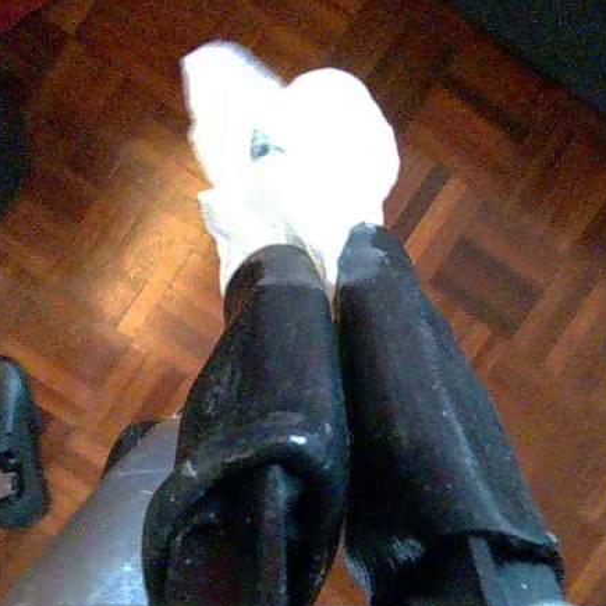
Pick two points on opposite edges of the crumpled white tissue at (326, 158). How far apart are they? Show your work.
True span: about 3.6 cm
Endpoints: (203, 172), (397, 151)
Span in the image = sqrt((397 - 203)^2 + (172 - 151)^2) = 195 px
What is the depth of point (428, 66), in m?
0.672
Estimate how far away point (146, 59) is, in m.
0.641
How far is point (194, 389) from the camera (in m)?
0.063
